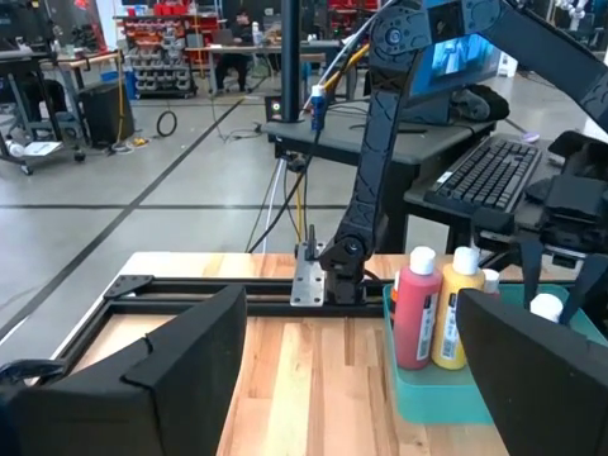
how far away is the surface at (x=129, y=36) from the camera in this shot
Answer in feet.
About 17.0 ft
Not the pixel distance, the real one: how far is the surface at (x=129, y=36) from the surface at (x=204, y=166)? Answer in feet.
About 9.0 ft
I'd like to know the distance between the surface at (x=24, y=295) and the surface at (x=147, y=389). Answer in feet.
About 8.1 ft
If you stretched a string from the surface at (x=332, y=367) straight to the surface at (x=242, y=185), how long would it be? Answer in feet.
About 9.2 ft
